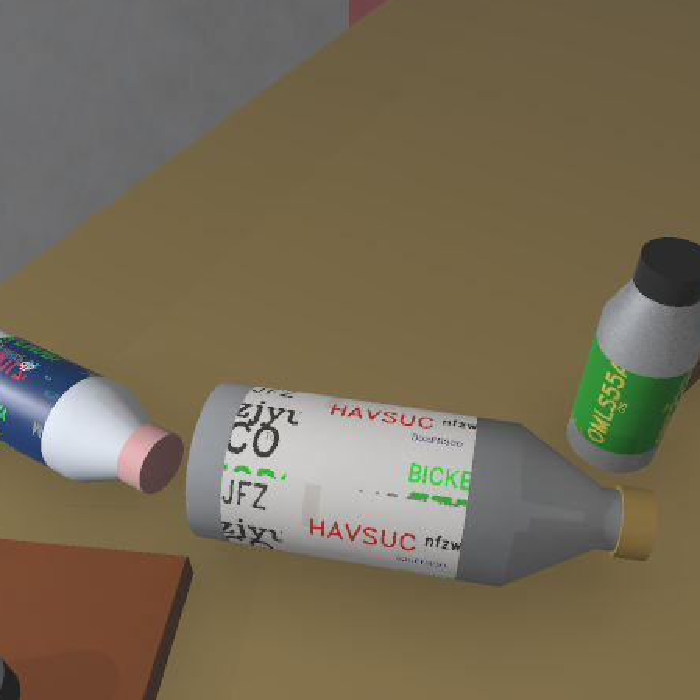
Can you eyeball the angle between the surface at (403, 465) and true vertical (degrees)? 69
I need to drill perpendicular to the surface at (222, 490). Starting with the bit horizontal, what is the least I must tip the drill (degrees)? 34
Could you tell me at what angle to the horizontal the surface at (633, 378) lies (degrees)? 90
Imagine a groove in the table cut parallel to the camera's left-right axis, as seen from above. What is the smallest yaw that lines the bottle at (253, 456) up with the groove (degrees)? 12
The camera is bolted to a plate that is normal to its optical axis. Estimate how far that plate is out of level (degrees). 46
